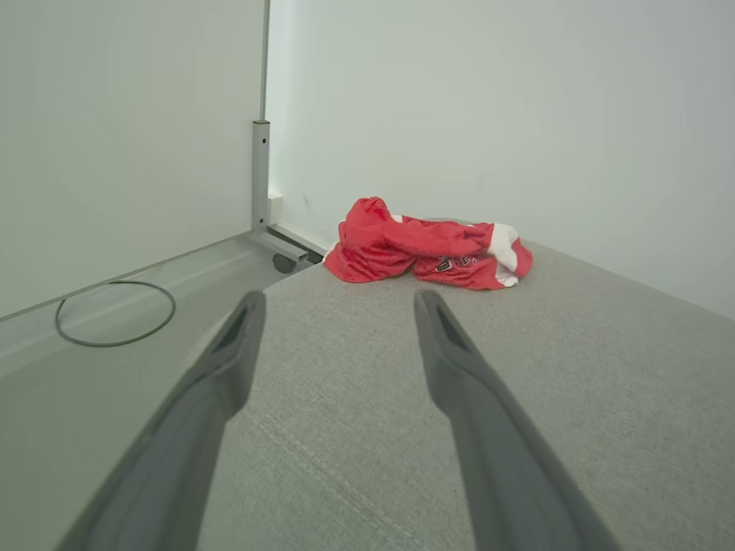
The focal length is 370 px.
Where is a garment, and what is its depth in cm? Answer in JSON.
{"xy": [475, 257], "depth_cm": 39.8}
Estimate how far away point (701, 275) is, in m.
0.556
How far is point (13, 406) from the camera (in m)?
0.571
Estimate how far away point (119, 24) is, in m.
0.600
